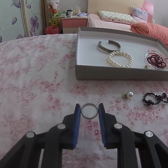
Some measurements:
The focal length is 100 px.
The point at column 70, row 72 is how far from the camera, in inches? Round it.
8 in

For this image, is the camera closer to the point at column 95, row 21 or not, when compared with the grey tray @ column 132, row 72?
no

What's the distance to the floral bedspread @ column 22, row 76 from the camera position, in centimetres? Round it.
20 cm

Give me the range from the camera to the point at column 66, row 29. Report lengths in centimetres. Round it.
169 cm

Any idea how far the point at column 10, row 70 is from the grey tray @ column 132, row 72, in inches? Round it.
11 in

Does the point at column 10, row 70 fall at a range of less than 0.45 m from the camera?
yes

